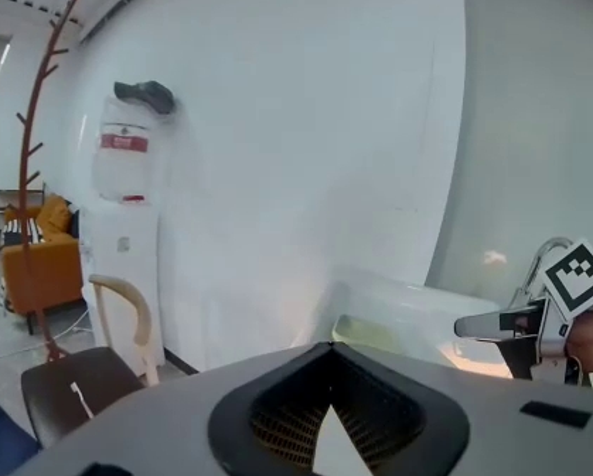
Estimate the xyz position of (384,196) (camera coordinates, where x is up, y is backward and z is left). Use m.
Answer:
(0.114, -0.537, -0.235)

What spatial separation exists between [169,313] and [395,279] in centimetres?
105.3

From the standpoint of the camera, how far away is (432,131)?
0.461 metres

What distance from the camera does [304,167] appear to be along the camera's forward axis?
0.619 m

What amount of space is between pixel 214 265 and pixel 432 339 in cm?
75.5

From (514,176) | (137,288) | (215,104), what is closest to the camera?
(514,176)

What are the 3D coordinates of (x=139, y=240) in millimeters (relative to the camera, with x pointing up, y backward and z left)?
(-11, -842, 684)

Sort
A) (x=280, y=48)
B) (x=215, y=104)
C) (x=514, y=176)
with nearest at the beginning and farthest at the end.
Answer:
(x=514, y=176), (x=280, y=48), (x=215, y=104)

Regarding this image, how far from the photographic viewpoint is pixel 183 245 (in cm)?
87.1

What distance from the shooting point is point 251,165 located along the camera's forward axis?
0.694 meters

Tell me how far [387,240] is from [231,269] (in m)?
0.548

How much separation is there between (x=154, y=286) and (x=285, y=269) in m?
0.730

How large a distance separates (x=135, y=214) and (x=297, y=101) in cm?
78.0

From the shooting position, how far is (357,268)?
58.8cm

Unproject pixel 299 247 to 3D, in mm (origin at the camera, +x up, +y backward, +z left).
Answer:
(-28, -655, -8)

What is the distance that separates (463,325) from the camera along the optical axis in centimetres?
21.0

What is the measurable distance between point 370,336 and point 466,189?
1.910ft

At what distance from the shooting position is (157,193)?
899 mm

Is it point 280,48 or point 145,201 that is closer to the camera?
point 280,48

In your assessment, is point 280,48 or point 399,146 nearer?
point 399,146

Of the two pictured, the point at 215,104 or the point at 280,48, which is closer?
the point at 280,48

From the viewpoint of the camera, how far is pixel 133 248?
826 millimetres

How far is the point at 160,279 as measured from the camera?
97.4 centimetres
